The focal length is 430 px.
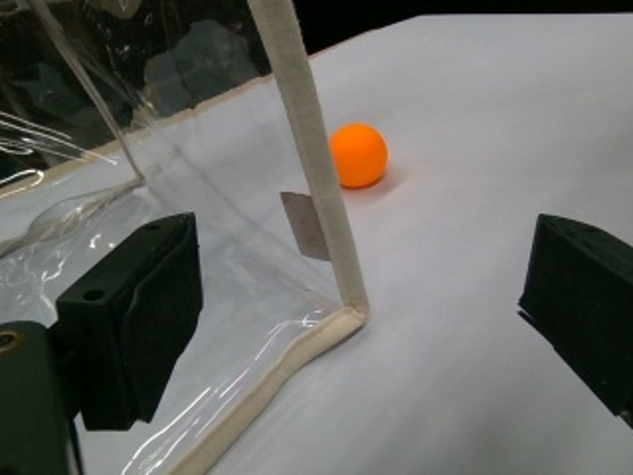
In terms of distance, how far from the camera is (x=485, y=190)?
0.824 feet

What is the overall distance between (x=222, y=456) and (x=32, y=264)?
0.205 metres

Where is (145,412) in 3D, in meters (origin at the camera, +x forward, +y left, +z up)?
(0.077, 0.030, -0.031)

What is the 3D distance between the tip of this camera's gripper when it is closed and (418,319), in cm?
8.6

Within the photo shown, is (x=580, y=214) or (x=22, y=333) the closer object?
(x=22, y=333)

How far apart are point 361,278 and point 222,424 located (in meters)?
0.076

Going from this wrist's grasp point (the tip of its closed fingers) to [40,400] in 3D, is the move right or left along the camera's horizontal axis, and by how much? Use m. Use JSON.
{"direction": "left", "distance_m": 0.050}

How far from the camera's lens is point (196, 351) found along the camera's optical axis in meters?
0.195

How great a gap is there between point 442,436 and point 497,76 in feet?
1.163

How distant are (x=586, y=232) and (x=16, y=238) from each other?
0.344 metres

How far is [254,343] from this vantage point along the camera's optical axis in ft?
0.629

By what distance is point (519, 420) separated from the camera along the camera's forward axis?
0.141 metres

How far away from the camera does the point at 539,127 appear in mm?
300

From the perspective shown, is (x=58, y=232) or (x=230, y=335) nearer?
(x=230, y=335)

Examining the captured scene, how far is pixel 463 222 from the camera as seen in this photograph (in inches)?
9.12

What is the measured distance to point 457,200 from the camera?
0.248 meters

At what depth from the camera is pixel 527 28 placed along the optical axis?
498 mm

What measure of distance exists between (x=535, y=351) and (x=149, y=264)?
0.145 m

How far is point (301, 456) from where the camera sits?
0.147 metres

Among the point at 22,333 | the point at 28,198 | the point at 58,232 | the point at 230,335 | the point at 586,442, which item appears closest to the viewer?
the point at 22,333

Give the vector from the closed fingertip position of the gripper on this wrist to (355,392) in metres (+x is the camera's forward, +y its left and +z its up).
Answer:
(0.051, 0.000, -0.057)

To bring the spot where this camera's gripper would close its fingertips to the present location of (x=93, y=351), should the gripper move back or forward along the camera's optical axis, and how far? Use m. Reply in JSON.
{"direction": "back", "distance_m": 0.039}

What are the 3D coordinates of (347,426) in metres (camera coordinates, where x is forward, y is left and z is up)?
(0.153, -0.011, -0.067)

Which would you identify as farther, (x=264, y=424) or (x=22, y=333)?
(x=264, y=424)

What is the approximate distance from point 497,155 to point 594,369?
0.225 m

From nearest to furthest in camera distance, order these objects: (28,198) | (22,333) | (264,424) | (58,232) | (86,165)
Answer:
(22,333), (264,424), (58,232), (28,198), (86,165)

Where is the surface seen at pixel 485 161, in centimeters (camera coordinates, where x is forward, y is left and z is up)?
(27.7, -11.1, 5.0)
